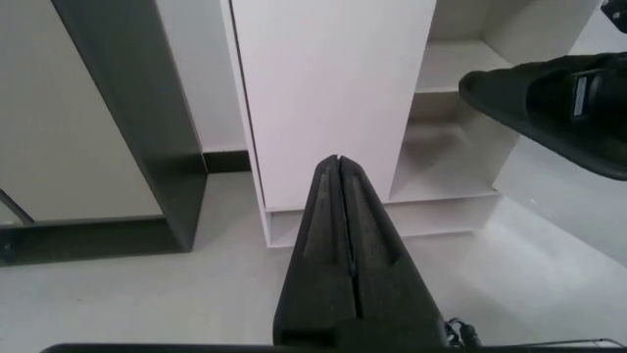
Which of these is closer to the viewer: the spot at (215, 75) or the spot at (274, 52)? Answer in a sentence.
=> Between the spot at (274, 52) and the spot at (215, 75), the nearer to the camera turns out to be the spot at (274, 52).
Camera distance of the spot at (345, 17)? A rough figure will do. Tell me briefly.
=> The depth of the spot at (345, 17) is 34 cm.
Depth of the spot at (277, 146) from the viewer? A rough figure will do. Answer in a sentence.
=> Relative to the camera, the spot at (277, 146) sits at a depth of 45 cm.
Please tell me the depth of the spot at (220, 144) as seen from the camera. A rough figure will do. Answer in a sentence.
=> From where the picture was taken, the spot at (220, 144) is about 74 cm away.
